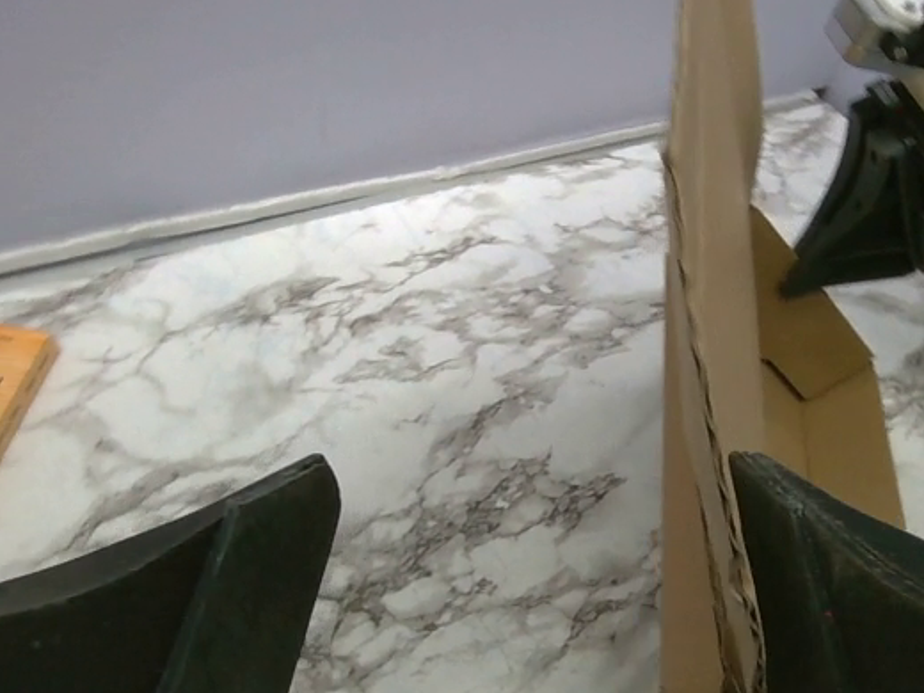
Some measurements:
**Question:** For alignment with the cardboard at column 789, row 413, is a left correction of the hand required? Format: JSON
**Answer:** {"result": false}

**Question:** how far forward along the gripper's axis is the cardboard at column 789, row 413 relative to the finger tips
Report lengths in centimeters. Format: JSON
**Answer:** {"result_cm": 23.1}

